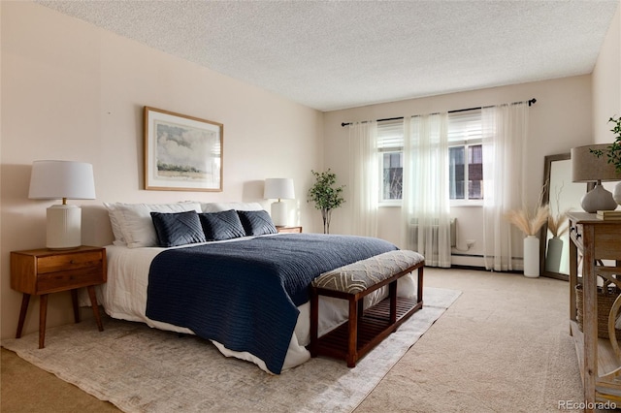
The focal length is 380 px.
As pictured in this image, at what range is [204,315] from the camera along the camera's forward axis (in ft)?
8.00

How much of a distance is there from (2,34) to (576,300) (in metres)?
4.53

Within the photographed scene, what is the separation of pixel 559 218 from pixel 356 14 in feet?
11.6

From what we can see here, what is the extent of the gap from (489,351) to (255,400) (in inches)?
62.5

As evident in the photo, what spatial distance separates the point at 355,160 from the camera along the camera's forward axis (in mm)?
6297

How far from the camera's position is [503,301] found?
12.2 feet

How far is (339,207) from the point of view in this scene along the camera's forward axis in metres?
6.55

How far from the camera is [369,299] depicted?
319 centimetres

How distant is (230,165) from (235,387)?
10.5ft

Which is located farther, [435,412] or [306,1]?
[306,1]

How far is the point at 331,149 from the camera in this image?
665 centimetres

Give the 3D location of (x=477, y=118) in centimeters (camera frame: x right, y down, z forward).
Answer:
(239, -126, 539)

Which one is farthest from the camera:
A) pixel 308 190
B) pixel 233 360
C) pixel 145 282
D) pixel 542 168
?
pixel 308 190

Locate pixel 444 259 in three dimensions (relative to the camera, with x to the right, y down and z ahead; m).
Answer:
(1.97, 0.77, 5.52)

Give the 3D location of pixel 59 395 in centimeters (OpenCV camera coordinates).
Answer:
(-131, 98, 197)

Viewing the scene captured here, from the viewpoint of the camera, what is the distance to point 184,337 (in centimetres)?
276

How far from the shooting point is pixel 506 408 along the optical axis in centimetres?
181

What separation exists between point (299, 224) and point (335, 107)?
2.08 meters

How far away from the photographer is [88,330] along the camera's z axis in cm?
297

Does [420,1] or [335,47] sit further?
[335,47]

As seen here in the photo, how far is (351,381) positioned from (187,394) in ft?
2.87

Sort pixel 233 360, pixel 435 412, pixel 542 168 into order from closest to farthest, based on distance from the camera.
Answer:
1. pixel 435 412
2. pixel 233 360
3. pixel 542 168
